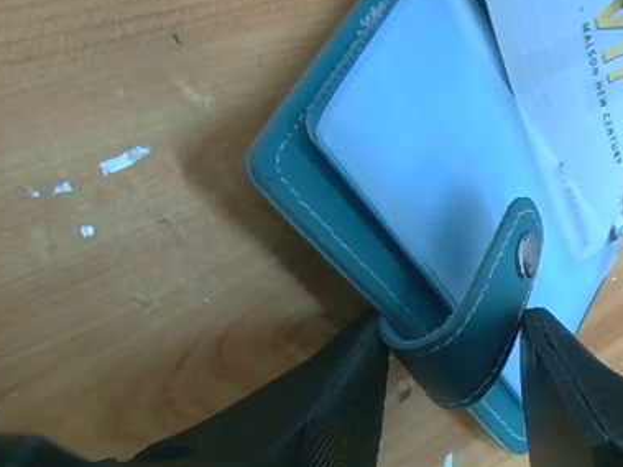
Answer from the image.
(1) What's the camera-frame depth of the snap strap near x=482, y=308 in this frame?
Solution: 13.2cm
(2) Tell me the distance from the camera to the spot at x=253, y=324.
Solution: 14.0cm
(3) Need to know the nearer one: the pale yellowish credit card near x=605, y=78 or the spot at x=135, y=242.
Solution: the spot at x=135, y=242
